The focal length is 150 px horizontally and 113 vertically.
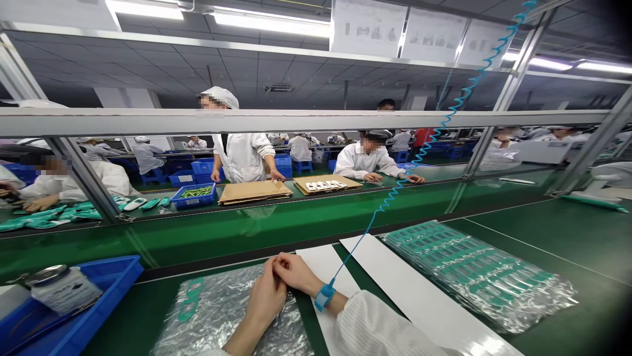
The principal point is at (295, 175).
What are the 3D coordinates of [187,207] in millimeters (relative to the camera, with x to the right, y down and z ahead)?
(-555, 218, 794)

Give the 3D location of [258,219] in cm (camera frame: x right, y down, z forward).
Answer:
(-34.9, 55.7, 149.2)

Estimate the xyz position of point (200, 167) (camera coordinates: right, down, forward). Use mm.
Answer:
(-1974, -224, 3208)

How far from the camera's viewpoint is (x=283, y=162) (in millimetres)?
3141

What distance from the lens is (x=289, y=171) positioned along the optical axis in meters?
3.515

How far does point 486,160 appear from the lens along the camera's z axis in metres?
1.409

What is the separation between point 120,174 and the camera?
1053 mm

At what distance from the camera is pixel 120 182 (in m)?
1.001

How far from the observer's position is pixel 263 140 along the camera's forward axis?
44.58 inches

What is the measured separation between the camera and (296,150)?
3579 millimetres

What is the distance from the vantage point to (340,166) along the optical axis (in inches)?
52.23

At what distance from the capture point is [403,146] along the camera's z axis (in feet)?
14.914
